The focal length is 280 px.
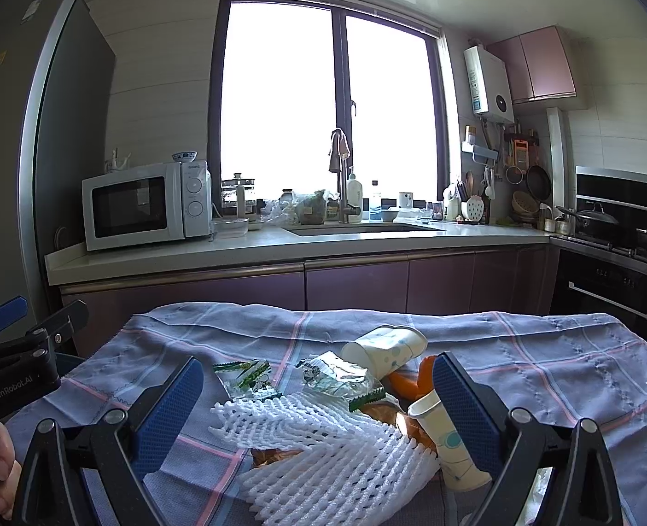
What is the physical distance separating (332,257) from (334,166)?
1.482 feet

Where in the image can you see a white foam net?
(333, 458)

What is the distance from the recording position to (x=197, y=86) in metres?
1.047

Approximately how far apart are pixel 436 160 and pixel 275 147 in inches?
42.46

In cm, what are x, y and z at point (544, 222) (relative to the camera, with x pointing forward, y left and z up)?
(150.3, -152.9, 30.4)

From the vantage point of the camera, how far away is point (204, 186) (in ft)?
2.736

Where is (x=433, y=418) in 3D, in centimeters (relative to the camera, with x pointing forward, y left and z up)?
(15.2, -7.2, -9.9)

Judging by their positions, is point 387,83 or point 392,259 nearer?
point 392,259

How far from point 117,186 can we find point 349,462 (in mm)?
976

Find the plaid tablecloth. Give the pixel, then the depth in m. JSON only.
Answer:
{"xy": [545, 366], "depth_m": 0.278}

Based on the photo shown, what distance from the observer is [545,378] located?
253 millimetres

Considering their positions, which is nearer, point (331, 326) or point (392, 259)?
point (331, 326)

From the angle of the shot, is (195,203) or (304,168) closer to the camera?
(195,203)

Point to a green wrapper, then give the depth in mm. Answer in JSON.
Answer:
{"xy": [248, 377], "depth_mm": 275}

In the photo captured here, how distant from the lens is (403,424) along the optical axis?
0.188m

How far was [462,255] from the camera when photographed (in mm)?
975

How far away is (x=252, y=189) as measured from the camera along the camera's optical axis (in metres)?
1.167

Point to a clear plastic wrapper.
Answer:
(338,375)

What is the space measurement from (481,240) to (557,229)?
3.325ft

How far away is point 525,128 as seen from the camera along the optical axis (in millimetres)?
1645

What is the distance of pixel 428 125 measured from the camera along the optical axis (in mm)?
1652
